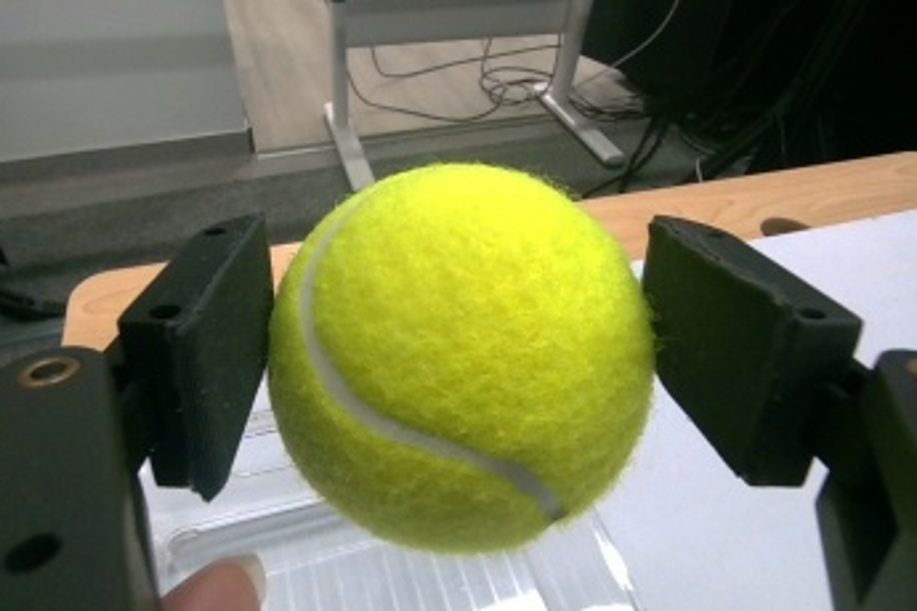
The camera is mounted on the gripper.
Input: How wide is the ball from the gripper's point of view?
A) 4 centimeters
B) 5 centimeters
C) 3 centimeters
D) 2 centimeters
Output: B
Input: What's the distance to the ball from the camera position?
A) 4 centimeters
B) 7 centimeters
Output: B
